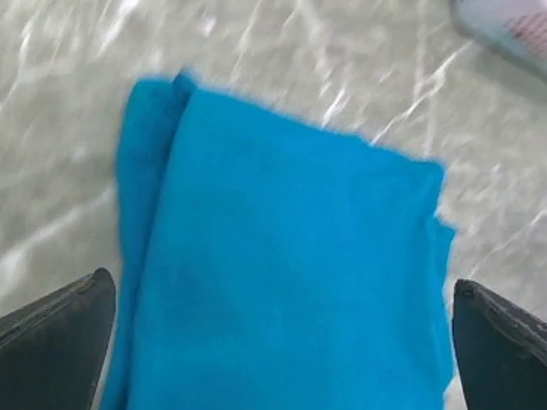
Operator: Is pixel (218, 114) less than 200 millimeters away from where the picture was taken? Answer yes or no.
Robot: no
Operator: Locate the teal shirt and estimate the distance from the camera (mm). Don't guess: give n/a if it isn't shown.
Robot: (275, 278), 338 millimeters
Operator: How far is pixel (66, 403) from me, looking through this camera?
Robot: 122 millimeters
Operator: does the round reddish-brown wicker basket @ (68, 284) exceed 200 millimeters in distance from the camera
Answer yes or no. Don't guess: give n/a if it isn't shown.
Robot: n/a
